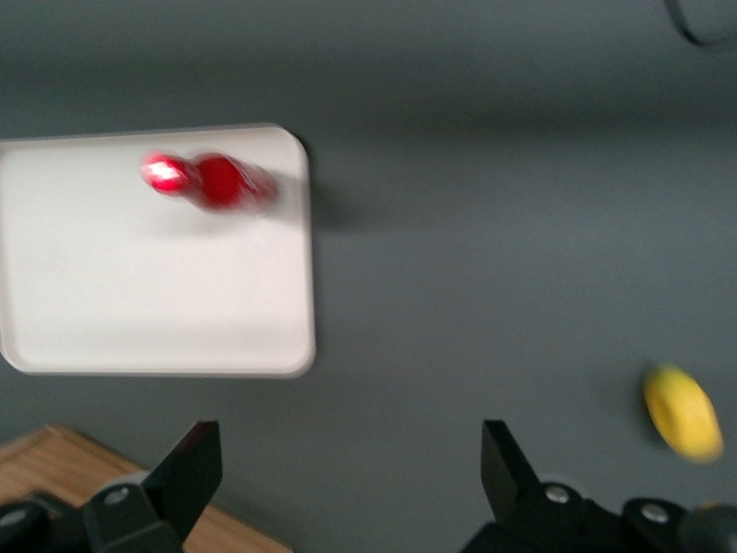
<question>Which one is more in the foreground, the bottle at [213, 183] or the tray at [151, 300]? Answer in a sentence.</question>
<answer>The bottle sits closer.</answer>
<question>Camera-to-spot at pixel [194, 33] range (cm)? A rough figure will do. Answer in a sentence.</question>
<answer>It's about 47 cm away.</answer>
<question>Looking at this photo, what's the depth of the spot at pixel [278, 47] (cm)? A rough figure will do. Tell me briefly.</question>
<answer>Close to 46 cm.</answer>
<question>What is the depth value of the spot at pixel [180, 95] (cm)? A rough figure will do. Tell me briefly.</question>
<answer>About 47 cm.</answer>
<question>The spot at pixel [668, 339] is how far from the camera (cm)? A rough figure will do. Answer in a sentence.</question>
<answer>The depth is 47 cm.</answer>
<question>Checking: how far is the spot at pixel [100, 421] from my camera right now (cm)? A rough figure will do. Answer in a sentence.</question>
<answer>I'd say 53 cm.</answer>
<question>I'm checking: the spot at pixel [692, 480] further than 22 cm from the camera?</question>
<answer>Yes.</answer>
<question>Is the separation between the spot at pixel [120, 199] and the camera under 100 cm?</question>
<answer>Yes.</answer>
